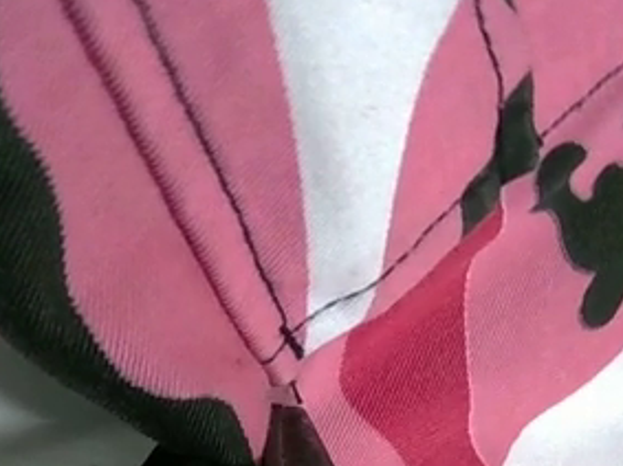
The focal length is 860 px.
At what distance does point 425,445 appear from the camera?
5.51 inches

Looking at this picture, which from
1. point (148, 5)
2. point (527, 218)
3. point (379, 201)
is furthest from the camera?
point (527, 218)

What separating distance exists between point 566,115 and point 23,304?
9.4 cm

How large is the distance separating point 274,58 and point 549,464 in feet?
0.331

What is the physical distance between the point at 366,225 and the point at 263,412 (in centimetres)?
2.9

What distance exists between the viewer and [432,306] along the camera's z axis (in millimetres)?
135

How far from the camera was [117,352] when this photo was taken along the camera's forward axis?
0.102 meters

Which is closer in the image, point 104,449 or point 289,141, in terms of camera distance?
point 289,141

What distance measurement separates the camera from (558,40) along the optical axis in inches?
5.50

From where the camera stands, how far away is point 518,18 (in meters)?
0.131

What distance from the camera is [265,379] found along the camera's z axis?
115 mm

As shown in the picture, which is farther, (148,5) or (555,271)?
(555,271)

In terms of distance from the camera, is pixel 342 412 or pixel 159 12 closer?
pixel 159 12

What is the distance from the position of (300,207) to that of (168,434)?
3.4 cm

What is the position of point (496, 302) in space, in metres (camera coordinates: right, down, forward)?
(0.031, 0.012, 0.146)

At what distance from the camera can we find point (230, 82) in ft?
0.330

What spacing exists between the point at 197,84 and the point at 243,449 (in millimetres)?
49

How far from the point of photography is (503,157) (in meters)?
0.136

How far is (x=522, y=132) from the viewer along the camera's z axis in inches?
5.47

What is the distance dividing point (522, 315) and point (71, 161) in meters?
0.088

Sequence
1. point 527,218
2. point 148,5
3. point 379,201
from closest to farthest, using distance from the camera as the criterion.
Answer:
point 148,5 < point 379,201 < point 527,218

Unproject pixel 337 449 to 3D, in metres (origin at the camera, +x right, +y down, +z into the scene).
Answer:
(0.004, 0.033, 0.128)

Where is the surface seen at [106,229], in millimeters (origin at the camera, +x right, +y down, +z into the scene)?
(-23, 0, 97)
